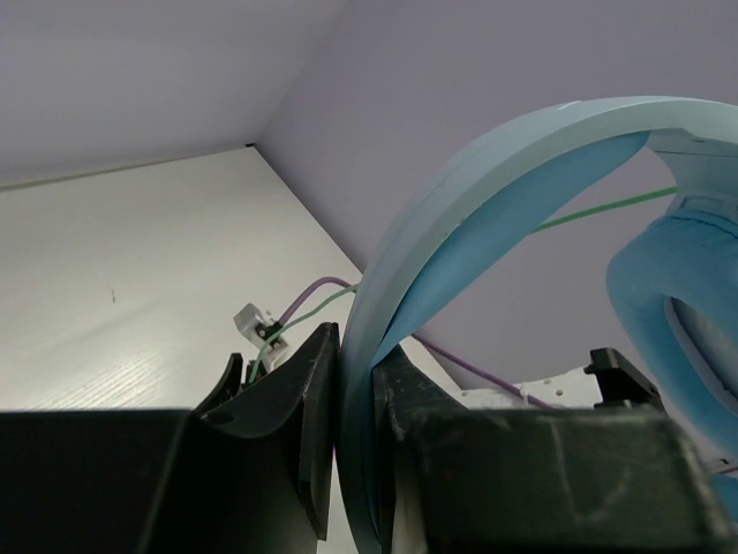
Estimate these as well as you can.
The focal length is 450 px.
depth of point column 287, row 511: 6.6 cm
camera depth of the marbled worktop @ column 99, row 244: Not in the image
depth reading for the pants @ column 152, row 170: No pants in this image
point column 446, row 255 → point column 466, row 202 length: 1.5 cm
